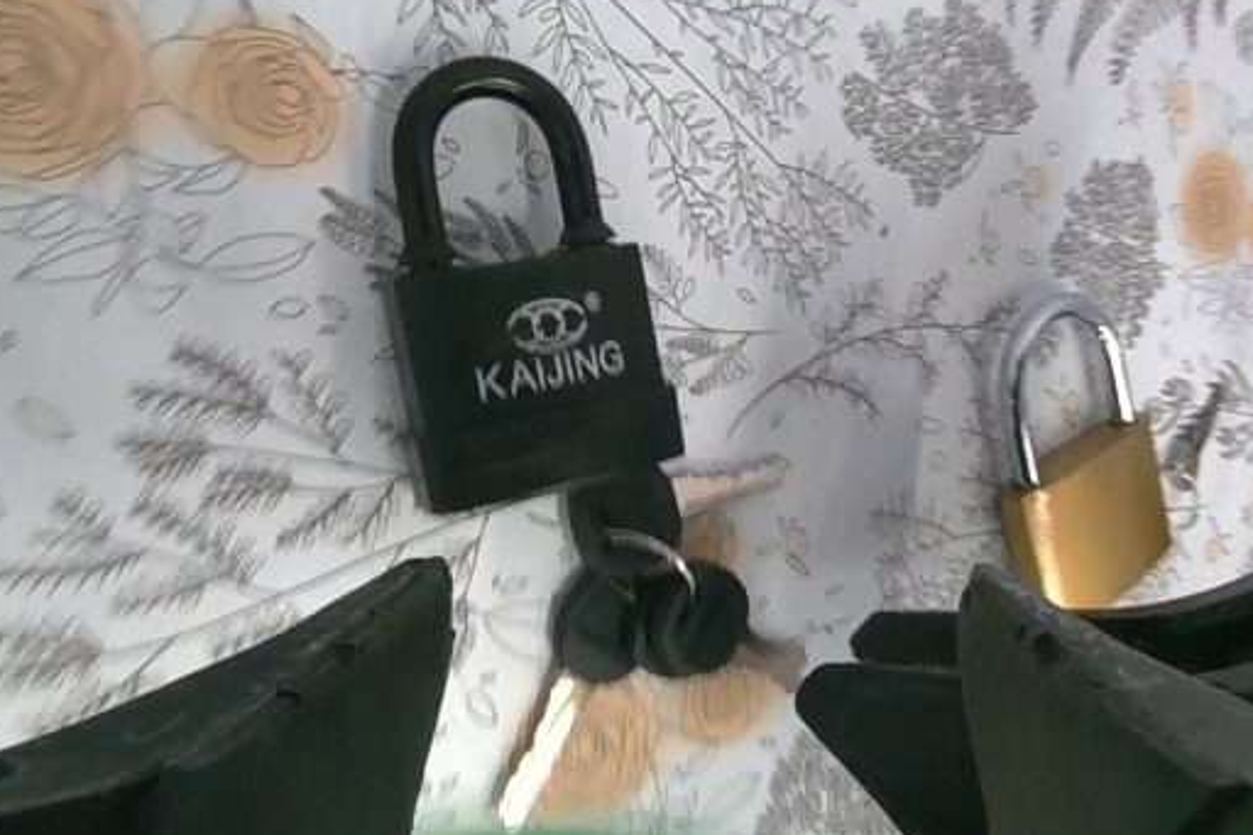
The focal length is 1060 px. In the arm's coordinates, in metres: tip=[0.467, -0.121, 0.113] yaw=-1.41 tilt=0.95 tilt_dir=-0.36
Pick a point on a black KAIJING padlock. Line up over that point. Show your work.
Black KAIJING padlock: pixel (529, 329)
Going straight down, the gripper lands at: (494, 516)
Gap right in the image ≈ 0.007 m
Gap up in the image ≈ 0.037 m
Image right, in the arm's axes = (cos(yaw), sin(yaw)) = (cos(-1.41), sin(-1.41)) = (0.160, -0.987)
Image up, in the arm's axes = (-sin(yaw), cos(yaw)) = (0.987, 0.160)
Move = gap right · image right + gap up · image up = 0.007 · (0.160, -0.987) + 0.037 · (0.987, 0.160) = (0.038, -0.001) m
Goal = tip + move = (0.467, -0.121) + (0.038, -0.001) = (0.505, -0.122) m
Length of the move = √(0.038² + (-0.001)²) = 0.038 m
Lined up already (within 0.02 m)? 0.038 ≥ 0.02, so no
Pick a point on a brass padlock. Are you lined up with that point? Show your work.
Brass padlock: pixel (1080, 483)
Going straight down, the gripper lands at: (494, 516)
Gap right in the image ≈ 0.195 m
Gap up in the image ≈ -0.007 m, after correcting for the viewing angle (in raw pixels, the point is above the landing spot)
Image right, in the arm's axes = (cos(yaw), sin(yaw)) = (cos(-1.41), sin(-1.41)) = (0.160, -0.987)
Image up, in the arm's axes = (-sin(yaw), cos(yaw)) = (0.987, 0.160)
Move = gap right · image right + gap up · image up = 0.195 · (0.160, -0.987) + (-0.007) · (0.987, 0.160) = (0.024, -0.194) m
Goal = tip + move = (0.467, -0.121) + (0.024, -0.194) = (0.491, -0.315) m
Length of the move = √(0.024² + (-0.194)²) = 0.195 m
Lined up (within 0.02 m)? 0.195 ≥ 0.02, so no
